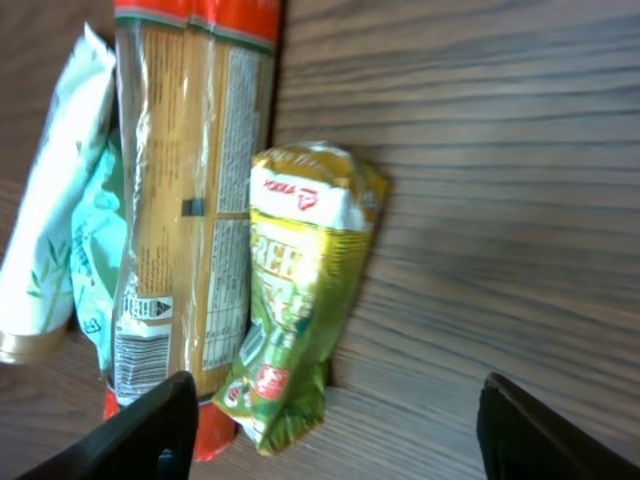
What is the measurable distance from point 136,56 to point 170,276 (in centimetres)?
9.6

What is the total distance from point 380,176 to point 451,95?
0.05 metres

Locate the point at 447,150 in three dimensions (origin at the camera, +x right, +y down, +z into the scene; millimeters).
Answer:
(56, -40, 189)

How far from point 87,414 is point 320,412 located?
213 mm

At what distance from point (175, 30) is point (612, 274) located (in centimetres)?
20.3

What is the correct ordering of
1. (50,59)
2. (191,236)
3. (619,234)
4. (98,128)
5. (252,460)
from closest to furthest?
(619,234) → (191,236) → (98,128) → (252,460) → (50,59)

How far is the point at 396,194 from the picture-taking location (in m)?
0.20

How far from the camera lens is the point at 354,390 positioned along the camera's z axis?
228mm

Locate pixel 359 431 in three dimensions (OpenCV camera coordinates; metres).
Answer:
(0.021, 0.102, 0.230)

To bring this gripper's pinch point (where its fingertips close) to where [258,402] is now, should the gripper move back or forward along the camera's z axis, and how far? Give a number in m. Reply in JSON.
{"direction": "forward", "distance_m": 0.088}

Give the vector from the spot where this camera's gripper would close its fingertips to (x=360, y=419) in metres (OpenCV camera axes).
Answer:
(0.018, 0.061, 0.134)

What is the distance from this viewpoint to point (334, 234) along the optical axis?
16.7 cm

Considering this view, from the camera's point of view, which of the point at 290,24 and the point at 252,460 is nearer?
the point at 290,24

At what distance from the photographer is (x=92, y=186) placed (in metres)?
0.24

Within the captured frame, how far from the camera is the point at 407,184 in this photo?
0.20m

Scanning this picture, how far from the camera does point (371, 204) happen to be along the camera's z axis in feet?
0.59

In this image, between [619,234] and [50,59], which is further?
[50,59]

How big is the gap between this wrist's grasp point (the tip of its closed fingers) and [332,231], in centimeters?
8.1

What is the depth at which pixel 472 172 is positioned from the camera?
0.610ft

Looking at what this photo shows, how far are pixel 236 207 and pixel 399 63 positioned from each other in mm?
101

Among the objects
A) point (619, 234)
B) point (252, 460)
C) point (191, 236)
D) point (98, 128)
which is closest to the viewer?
point (619, 234)

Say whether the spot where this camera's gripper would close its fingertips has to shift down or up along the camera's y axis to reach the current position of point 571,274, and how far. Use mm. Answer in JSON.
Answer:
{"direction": "up", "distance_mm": 20}

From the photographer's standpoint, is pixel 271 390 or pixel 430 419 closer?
pixel 271 390

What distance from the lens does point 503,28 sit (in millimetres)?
172

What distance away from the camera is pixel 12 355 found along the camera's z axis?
282 millimetres

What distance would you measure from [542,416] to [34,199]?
0.27 metres

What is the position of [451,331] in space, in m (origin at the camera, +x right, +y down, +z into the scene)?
(0.062, 0.043, 0.200)
